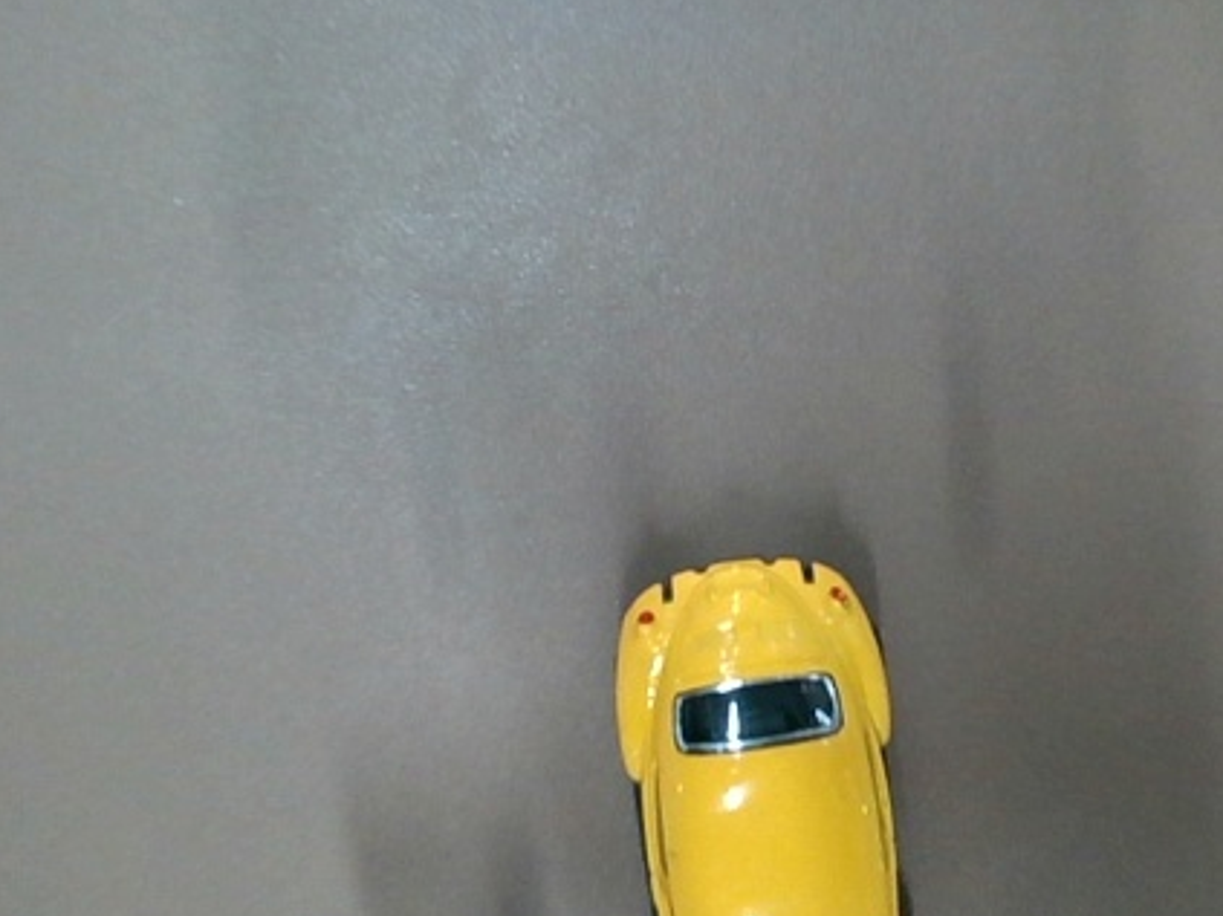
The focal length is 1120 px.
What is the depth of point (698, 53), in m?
0.194
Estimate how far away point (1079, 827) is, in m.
0.217
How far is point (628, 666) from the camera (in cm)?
19.3
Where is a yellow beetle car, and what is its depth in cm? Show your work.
Pixel: (753, 694)
Opposite edges: (645, 863), (892, 836)
Apparent size = √((892 - 645)² + (863 - 836)²) = 248 px
Real size ≈ 4.2 cm
Depth = focal length · real size / apparent size = 1120 · 4.2 / 248 = 19.0 cm
